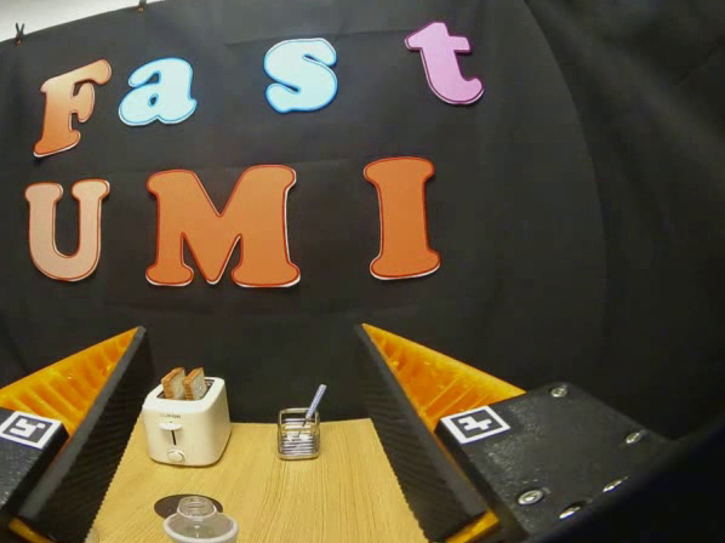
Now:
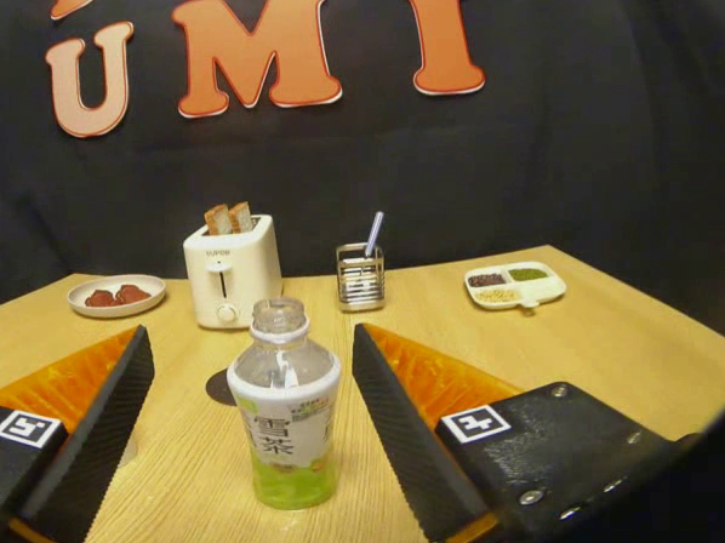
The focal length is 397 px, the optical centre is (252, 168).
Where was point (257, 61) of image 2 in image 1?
[223, 241]
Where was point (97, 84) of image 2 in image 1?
[71, 233]
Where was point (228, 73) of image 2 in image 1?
[194, 249]
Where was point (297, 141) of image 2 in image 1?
[255, 315]
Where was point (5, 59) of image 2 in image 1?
out of view
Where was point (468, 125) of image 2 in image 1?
[418, 304]
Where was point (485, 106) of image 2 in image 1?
[437, 284]
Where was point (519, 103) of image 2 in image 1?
[471, 280]
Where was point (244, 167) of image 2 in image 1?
[203, 333]
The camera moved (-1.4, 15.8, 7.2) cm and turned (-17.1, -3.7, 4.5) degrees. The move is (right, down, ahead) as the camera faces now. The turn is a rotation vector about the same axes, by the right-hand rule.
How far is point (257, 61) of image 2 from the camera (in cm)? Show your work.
In image 1: (223, 241)
Lens distortion: too large to triangulate
Depth by eye ≈ 73.4 cm
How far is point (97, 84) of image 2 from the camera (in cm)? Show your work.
In image 1: (71, 233)
Lens distortion: too large to triangulate
Depth by eye ≈ 83.5 cm
